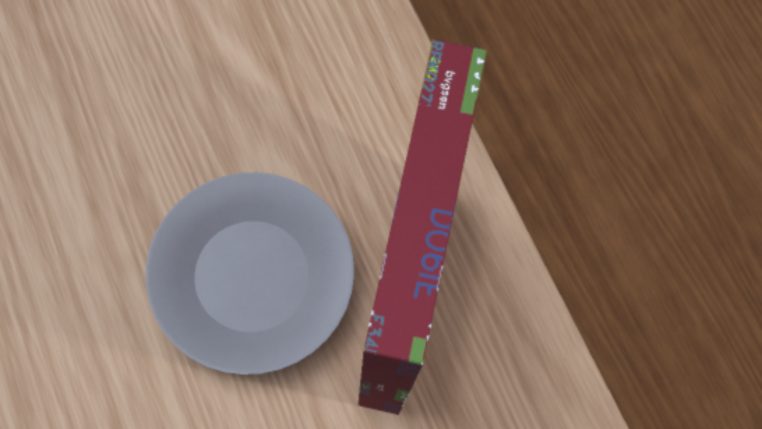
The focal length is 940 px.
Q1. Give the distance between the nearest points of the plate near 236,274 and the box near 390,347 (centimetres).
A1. approximately 2 cm

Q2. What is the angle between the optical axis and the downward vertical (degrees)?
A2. approximately 19°

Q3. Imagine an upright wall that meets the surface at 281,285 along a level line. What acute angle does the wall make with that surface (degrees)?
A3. approximately 90°

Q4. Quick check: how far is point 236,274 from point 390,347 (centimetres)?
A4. approximately 25 cm

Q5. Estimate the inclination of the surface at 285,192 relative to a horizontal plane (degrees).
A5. approximately 27°

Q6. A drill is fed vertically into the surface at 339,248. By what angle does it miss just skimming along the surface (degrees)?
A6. approximately 64°

